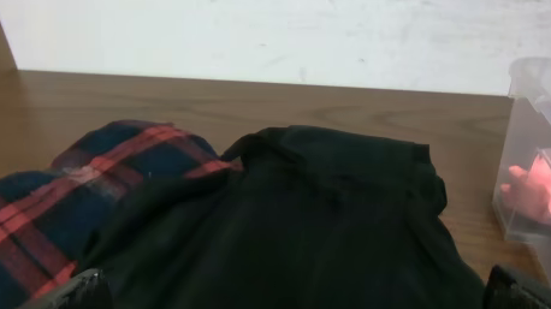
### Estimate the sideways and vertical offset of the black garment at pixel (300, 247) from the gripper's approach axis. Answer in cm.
Move the gripper 0.8 centimetres to the right and 10.8 centimetres down.

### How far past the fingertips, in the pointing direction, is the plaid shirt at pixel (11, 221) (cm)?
Approx. 14.9 centimetres.

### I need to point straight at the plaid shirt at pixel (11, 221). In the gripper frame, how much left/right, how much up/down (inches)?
In the tool frame, pointing the fingers straight at the plaid shirt at pixel (11, 221) calls for a shift of 7.6 inches to the left and 3.6 inches down.

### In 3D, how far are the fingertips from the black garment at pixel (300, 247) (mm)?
About 180 millimetres.

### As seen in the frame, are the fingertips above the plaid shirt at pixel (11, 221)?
No.

